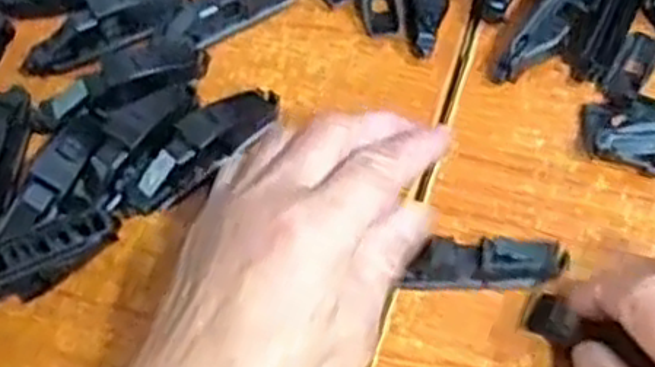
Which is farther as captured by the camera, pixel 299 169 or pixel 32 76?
pixel 32 76

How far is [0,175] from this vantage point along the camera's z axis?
0.42m

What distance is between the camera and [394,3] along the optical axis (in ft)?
1.54

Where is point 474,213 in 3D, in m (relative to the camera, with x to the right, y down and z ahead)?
(0.063, 0.013, 0.407)

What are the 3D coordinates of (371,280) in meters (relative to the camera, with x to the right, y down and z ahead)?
(0.015, 0.034, 0.336)

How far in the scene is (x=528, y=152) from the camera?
1.387 ft

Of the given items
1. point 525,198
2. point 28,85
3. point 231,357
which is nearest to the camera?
point 231,357

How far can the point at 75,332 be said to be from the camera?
39.6cm

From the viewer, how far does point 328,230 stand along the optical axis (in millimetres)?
323

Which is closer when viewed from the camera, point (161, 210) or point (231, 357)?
point (231, 357)

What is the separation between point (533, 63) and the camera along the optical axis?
17.00 inches

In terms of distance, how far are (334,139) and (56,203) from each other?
0.13m

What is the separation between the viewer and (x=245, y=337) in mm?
315

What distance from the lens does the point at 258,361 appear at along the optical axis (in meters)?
0.31

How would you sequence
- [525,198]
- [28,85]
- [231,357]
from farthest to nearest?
[28,85]
[525,198]
[231,357]

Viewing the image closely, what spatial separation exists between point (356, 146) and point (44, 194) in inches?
5.52

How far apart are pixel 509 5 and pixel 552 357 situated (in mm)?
183

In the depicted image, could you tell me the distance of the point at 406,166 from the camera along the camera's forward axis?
0.35m

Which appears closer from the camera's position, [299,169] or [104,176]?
[299,169]

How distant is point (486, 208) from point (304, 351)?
127 millimetres

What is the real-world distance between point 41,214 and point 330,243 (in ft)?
0.48

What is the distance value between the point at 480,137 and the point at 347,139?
0.309 ft

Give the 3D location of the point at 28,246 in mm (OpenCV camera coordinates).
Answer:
(-119, 25, 395)
